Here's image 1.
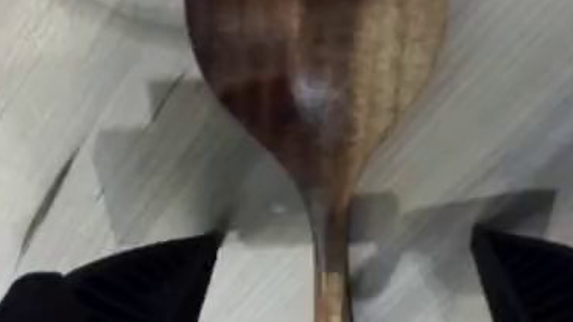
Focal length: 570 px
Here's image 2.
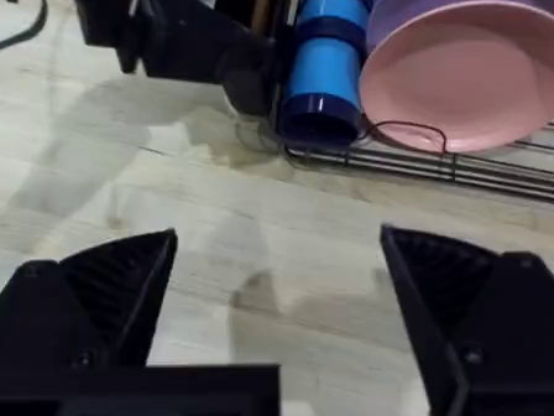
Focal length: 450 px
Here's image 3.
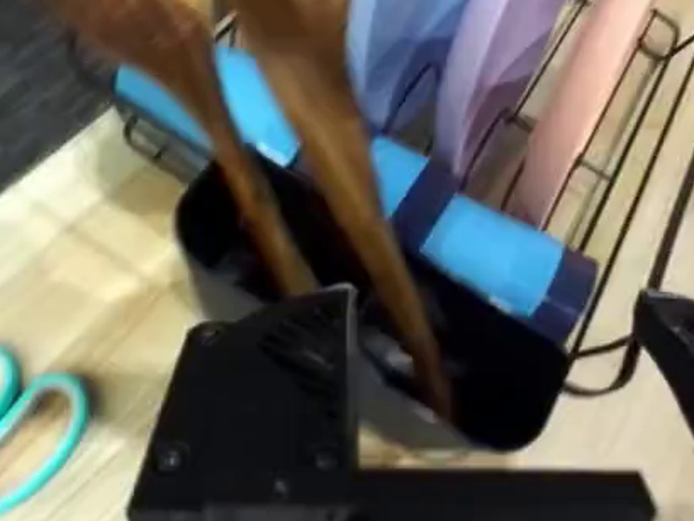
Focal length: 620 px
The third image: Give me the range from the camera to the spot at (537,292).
0.287 m
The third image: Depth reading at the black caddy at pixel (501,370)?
0.268 m
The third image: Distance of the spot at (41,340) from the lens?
0.317 m
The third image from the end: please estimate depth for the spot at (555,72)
0.170 m
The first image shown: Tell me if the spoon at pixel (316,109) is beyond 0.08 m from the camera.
yes
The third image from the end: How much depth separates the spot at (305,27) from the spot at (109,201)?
0.048 m
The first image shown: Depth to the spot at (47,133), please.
0.193 m
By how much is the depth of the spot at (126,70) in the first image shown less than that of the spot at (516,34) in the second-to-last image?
0.169 m
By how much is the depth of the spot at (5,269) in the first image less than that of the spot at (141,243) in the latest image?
0.126 m
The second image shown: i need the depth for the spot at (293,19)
0.486 m
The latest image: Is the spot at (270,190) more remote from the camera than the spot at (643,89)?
no
